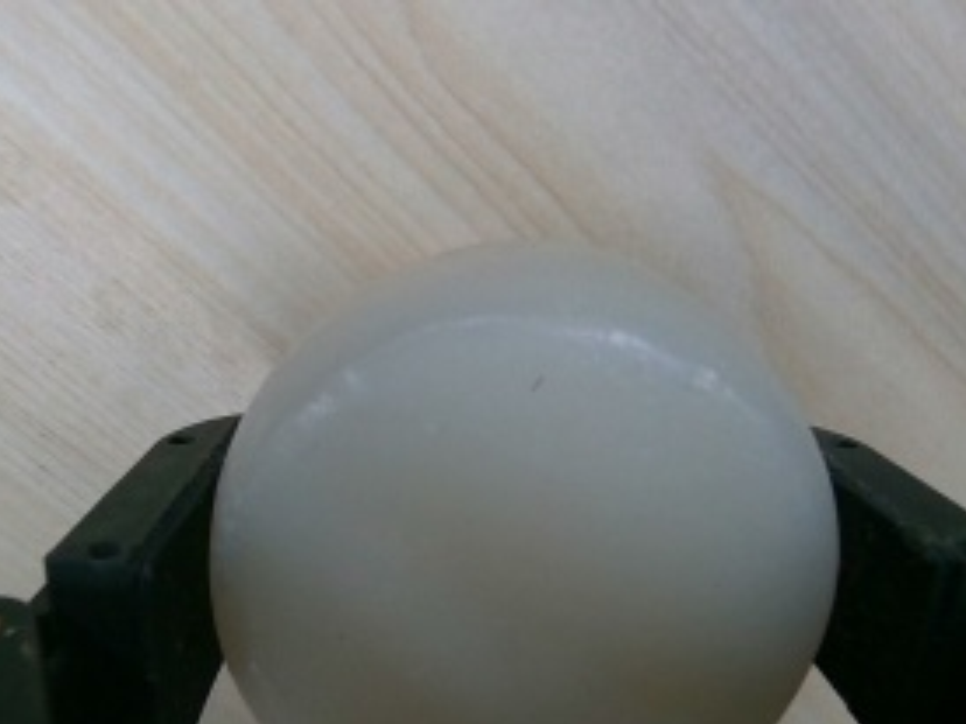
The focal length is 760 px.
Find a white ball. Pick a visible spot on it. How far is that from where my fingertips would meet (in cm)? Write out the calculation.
Where the fingertips would meet: at (496, 463), depth ~ 11.2 cm
White ball: at (526, 550), depth ~ 7.2 cm
Ahead = object depth - fingertip depth = 7.2 - 11.2 = -4.0 cm
Right of the fingertips ~ 0.0 cm
Down from the fingertips ~ 0.6 cm
Distance = sqrt(ahead**2 + right**2 + down**2) = sqrt((-4.0)**2 + 0.0**2 + 0.6**2) = 4.0 cm
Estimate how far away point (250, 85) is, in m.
0.121
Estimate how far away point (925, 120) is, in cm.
12.2
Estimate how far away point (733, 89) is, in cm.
12.1
